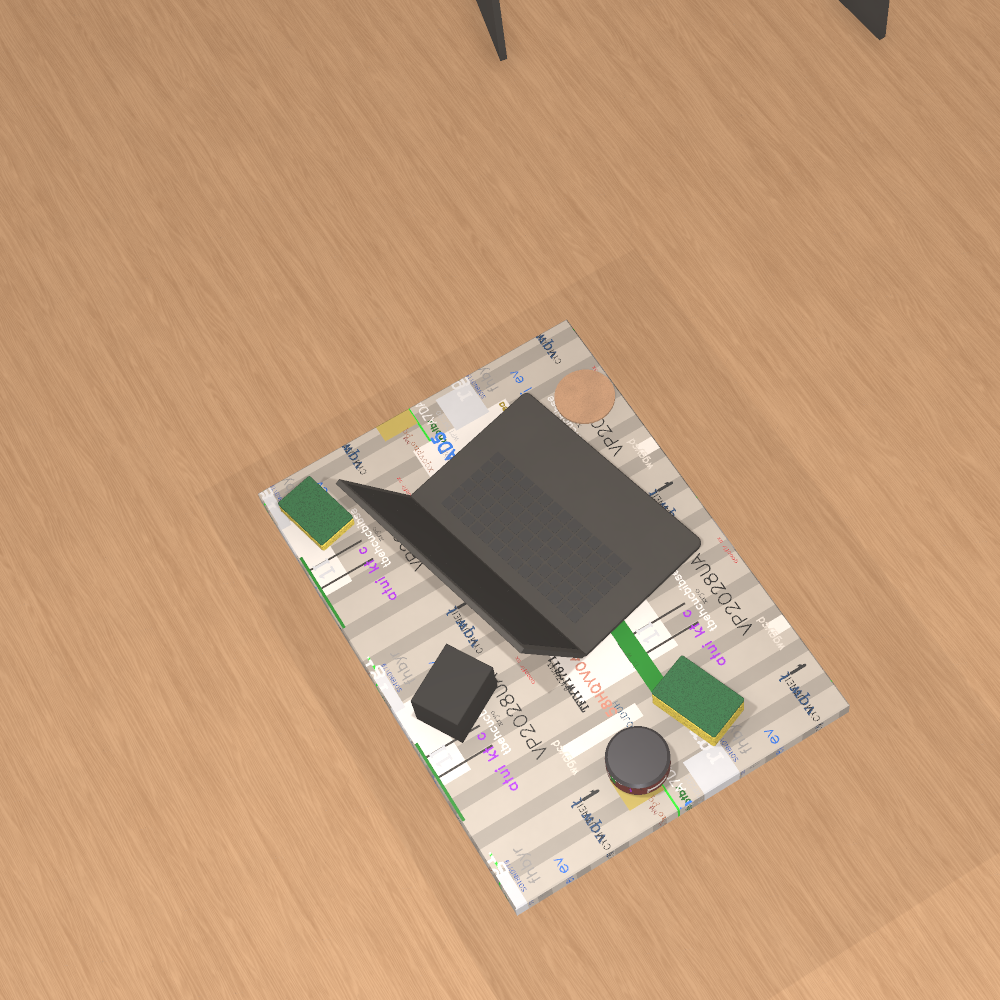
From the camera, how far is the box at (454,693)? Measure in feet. 9.2 feet
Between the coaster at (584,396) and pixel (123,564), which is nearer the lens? the coaster at (584,396)
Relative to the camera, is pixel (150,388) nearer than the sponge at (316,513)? nope
